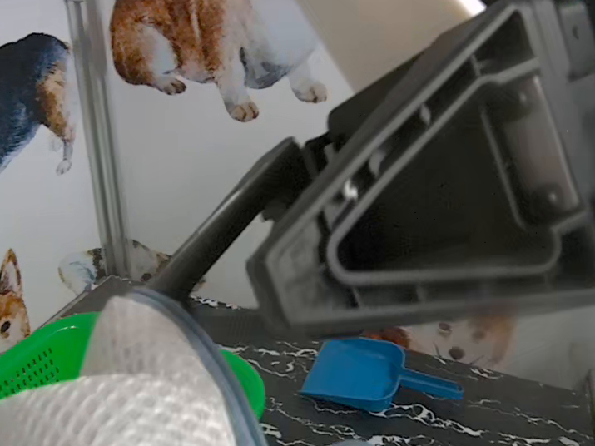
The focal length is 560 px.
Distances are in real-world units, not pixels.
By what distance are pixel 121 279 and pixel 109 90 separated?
27.4cm

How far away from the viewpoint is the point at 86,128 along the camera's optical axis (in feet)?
2.734

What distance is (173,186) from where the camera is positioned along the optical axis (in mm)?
854

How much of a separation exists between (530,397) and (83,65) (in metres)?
0.724

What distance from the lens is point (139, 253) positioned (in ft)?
3.020

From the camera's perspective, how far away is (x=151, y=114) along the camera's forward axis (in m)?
0.820

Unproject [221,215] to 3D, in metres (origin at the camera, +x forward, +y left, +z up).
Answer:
(0.167, 0.023, 0.001)

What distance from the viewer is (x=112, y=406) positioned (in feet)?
0.368

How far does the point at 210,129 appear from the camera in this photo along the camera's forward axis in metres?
0.800

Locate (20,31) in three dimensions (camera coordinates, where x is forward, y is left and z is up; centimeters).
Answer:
(70.2, 33.6, 21.2)

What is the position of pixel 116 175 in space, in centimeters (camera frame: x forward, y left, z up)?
(87.5, 28.2, 6.4)

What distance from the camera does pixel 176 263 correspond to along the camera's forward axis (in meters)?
0.163

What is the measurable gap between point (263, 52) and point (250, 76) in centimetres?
3.3

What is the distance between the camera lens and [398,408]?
2.141 feet

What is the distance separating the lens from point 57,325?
0.594 metres
